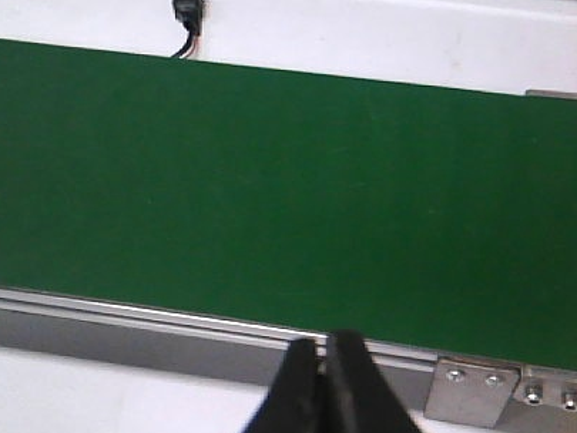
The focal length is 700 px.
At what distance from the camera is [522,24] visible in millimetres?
487

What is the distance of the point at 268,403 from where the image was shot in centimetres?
9.0

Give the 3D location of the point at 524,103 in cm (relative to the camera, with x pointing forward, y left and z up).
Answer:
(35.5, -12.2, 5.8)

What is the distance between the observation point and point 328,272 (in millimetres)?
309

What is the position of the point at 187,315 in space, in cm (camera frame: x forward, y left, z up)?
(30.3, 4.3, -4.2)

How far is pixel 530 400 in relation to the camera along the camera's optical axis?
0.285 metres

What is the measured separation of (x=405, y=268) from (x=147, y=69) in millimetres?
181

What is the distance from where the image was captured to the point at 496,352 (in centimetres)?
28.3

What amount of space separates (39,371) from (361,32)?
0.302 m

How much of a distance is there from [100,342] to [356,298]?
0.128 meters

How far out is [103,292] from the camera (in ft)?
1.018

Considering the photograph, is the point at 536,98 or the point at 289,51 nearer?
the point at 536,98

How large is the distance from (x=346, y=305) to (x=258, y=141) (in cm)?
10.0

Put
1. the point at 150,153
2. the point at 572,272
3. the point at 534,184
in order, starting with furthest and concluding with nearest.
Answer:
the point at 150,153 > the point at 534,184 > the point at 572,272

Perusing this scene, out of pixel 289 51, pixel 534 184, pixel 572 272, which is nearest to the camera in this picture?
pixel 572 272

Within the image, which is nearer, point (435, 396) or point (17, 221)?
point (435, 396)

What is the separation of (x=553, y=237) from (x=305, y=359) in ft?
0.787

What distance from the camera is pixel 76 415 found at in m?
0.352

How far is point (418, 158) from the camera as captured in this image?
0.341m

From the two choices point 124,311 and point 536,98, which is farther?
point 536,98

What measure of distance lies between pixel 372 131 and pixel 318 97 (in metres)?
0.036

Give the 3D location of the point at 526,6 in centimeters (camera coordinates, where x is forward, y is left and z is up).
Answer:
(49.7, -17.2, 15.2)

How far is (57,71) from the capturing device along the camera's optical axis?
38.6cm
